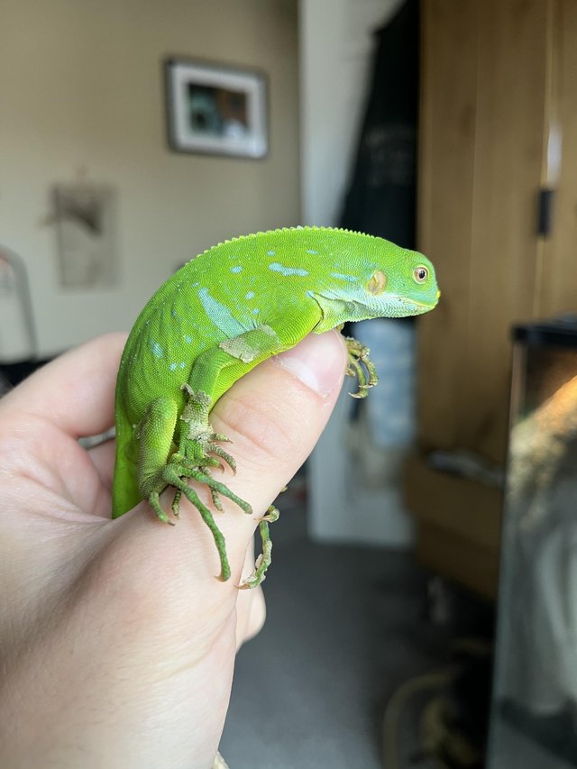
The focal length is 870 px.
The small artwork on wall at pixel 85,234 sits 311 cm from the camera.
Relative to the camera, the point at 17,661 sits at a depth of 111 cm.
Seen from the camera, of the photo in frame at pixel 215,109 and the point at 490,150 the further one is the photo in frame at pixel 215,109.
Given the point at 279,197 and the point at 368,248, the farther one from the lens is the point at 279,197.
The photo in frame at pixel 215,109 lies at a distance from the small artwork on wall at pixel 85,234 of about 74 cm.
